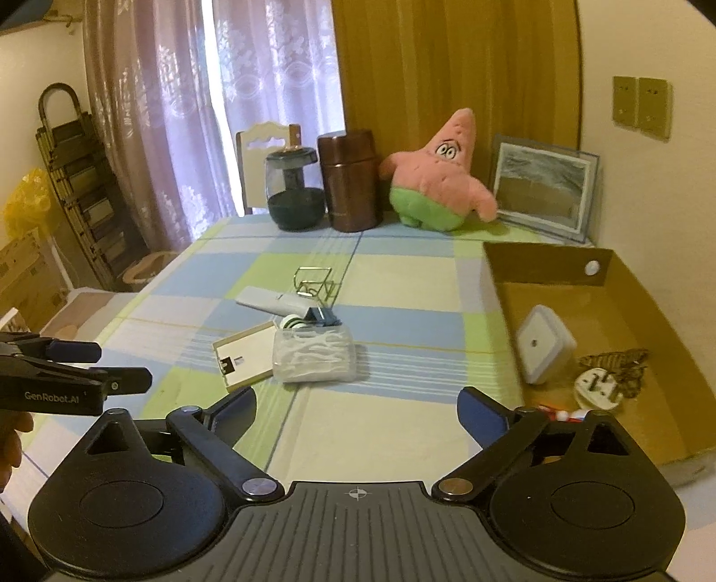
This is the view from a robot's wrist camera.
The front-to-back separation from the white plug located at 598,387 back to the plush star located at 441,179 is 28.0 centimeters.
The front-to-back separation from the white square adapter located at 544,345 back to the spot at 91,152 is 123.4 centimeters.
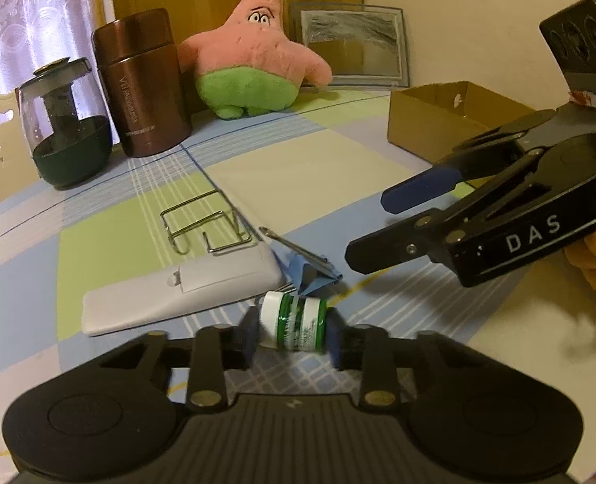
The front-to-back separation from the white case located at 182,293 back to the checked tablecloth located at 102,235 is 6.2 centimeters.
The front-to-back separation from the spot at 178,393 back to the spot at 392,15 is 29.3 centimeters.
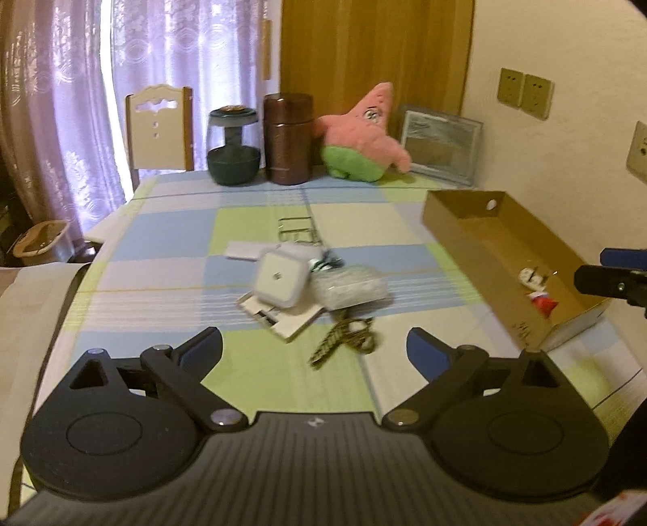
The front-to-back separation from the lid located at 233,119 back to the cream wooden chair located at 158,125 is 54.0 centimeters.
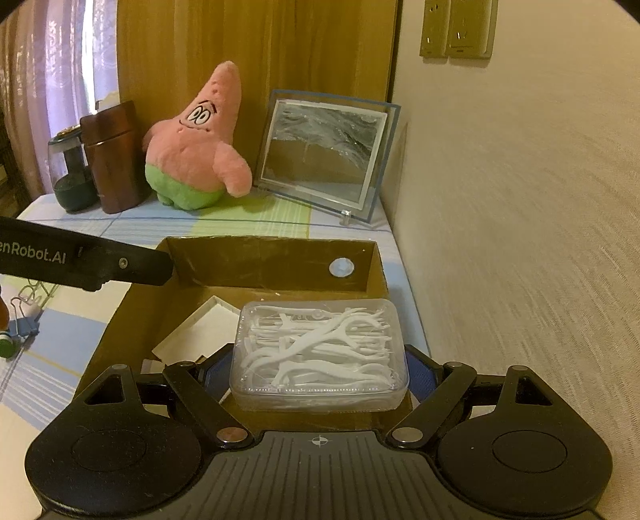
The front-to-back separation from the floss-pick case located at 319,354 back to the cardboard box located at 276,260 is 17.2 centimeters.
